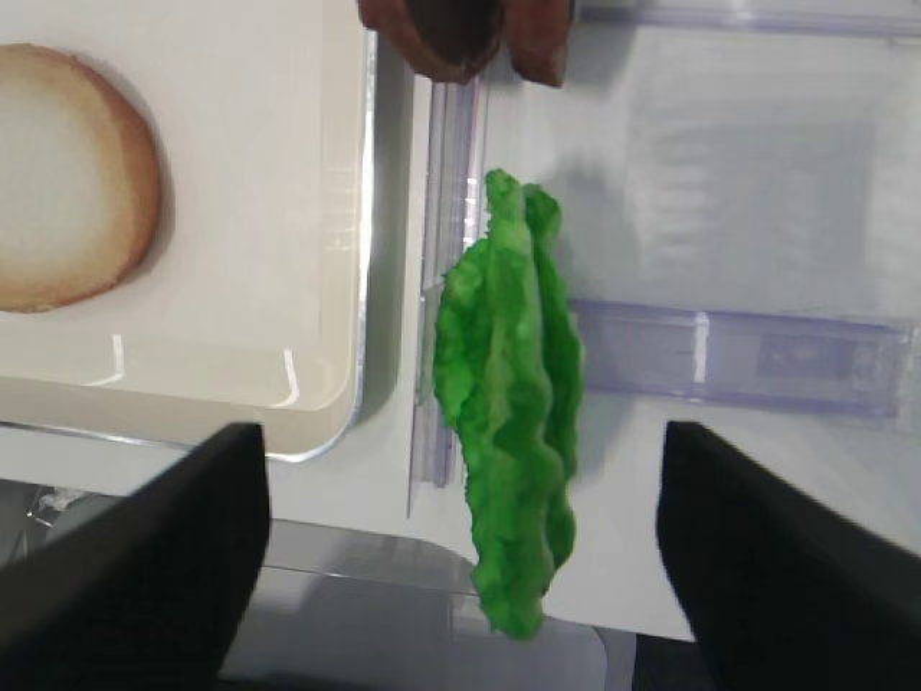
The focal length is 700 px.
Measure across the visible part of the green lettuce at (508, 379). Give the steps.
True size ≈ 10.5 cm
Opposite edges: (508, 173), (508, 635)
Apparent size = 635 - 173 = 462 px
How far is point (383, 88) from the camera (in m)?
0.248
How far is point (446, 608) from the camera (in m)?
0.547
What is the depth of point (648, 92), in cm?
23.8
